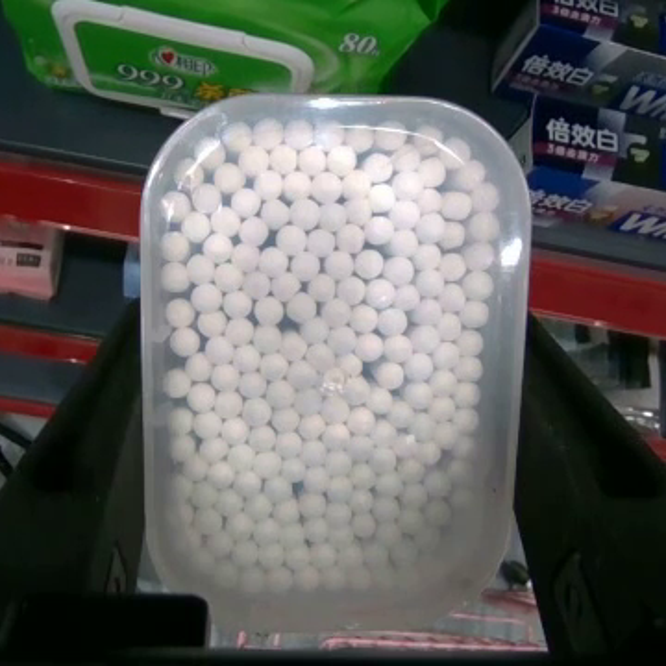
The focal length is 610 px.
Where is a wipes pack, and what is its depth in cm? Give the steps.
Position in the image: (169, 54)
Opposite edges: (24, 54), (402, 54)
Size in the image = 402 − 24 = 378 px
Actual size ≈ 18.8 cm
Depth = focal length × actual size ÷ size in the image = 610 × 18.8 ÷ 378 = 30.3 cm
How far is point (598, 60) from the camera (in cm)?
33.3
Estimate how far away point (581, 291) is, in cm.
35.9
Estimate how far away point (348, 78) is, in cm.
28.0
